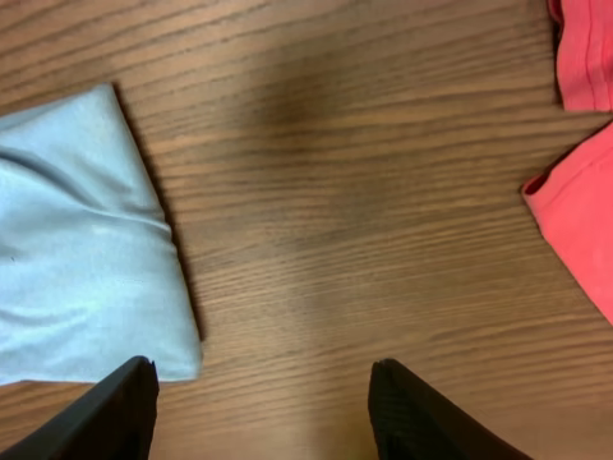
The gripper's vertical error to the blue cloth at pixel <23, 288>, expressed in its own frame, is 6.5 centimeters down.
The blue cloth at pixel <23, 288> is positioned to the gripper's left.
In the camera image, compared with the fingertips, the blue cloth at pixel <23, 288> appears higher.
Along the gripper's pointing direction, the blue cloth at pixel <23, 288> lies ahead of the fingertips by 13.8 centimeters.
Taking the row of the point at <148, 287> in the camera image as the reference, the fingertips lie below it.
